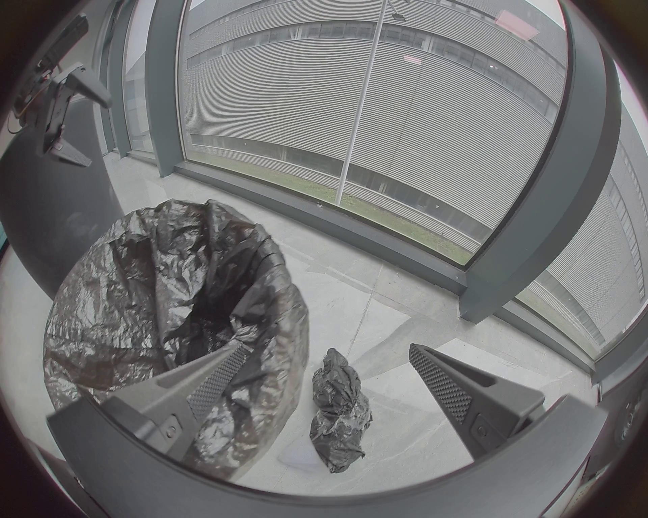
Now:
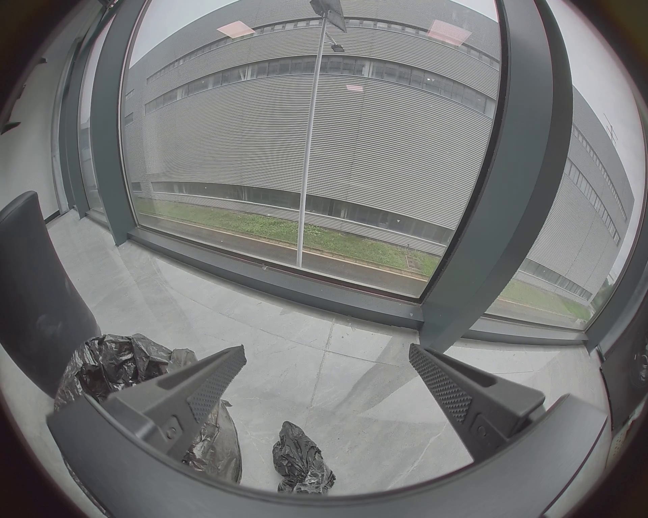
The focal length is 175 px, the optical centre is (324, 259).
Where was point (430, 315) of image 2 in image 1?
[472, 284]
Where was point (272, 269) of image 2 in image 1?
[326, 208]
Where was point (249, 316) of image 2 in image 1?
[300, 246]
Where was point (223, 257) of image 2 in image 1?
[277, 192]
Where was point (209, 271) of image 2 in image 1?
[261, 203]
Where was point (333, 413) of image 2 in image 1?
[375, 351]
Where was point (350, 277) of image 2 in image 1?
[403, 229]
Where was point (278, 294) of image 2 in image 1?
[330, 232]
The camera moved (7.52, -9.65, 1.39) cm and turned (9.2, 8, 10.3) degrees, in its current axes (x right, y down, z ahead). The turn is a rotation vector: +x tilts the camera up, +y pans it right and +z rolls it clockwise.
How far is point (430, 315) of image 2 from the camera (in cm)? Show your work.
Match in image 1: (472, 284)
Lens distortion: too large to triangulate
Depth ~ 42.3 cm
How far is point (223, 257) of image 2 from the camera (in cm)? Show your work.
Match in image 1: (277, 192)
Lens distortion: too large to triangulate
Depth ~ 55.9 cm
